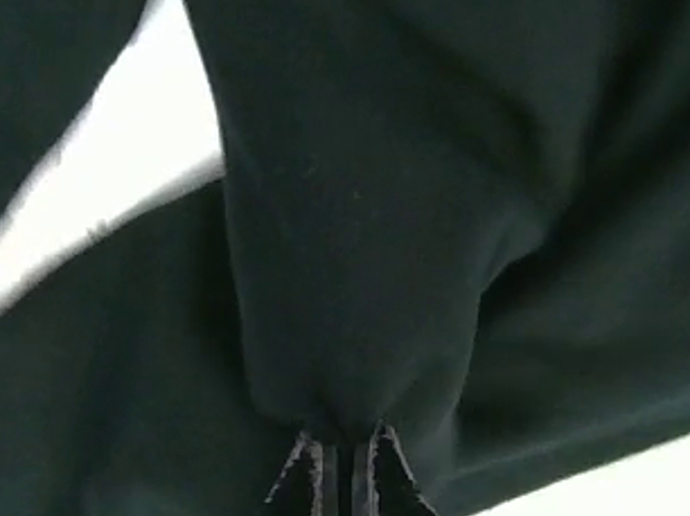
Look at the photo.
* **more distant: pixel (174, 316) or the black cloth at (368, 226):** pixel (174, 316)
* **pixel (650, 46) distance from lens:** 7.4 inches
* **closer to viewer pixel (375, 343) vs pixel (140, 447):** pixel (375, 343)
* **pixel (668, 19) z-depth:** 7.3 inches
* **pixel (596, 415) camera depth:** 8.4 inches
